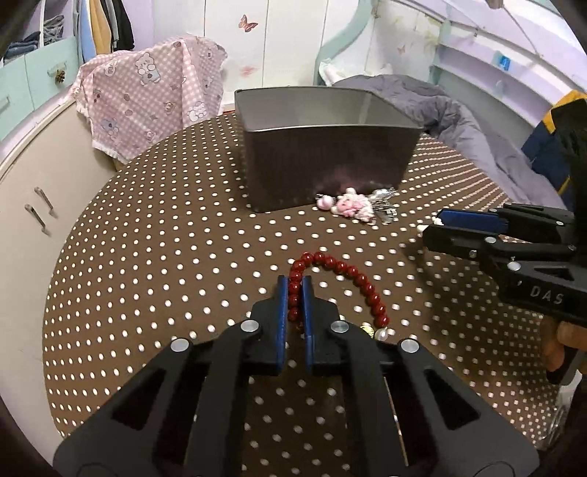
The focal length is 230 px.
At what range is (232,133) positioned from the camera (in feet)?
0.82

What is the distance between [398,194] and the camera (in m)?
0.20

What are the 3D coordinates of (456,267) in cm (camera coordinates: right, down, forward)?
(13.0, 3.3, 14.6)

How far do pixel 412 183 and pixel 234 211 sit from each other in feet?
0.58

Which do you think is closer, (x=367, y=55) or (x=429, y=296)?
(x=429, y=296)

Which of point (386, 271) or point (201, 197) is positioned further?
point (201, 197)

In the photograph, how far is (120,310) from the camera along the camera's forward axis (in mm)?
107

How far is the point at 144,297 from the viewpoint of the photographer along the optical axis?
0.380 feet

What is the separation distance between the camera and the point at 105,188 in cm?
17.7

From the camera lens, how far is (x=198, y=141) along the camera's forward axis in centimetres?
23.5

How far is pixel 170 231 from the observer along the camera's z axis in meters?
0.15

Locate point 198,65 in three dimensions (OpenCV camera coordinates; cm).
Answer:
(-39.2, -66.2, 69.1)

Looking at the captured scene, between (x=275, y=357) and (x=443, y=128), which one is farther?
(x=443, y=128)

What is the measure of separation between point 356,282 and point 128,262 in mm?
158

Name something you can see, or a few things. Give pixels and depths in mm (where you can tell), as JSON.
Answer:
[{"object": "red bead bracelet", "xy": [349, 273]}, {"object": "polka-dot table", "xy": [165, 257], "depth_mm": 139}, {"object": "cabinet", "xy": [33, 191]}, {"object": "pink checked cloth", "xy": [147, 99], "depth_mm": 609}, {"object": "grey metal box", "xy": [323, 161], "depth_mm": 149}]

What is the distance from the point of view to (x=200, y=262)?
0.451 feet

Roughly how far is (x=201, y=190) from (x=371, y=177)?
14.3 cm

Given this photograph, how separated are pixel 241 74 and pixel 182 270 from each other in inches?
61.30
